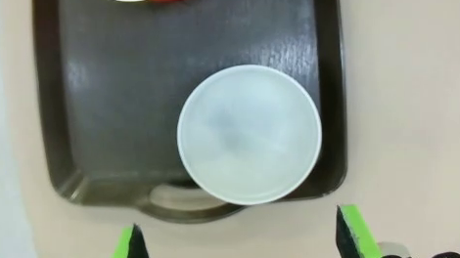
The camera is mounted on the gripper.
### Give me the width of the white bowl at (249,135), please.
133 millimeters

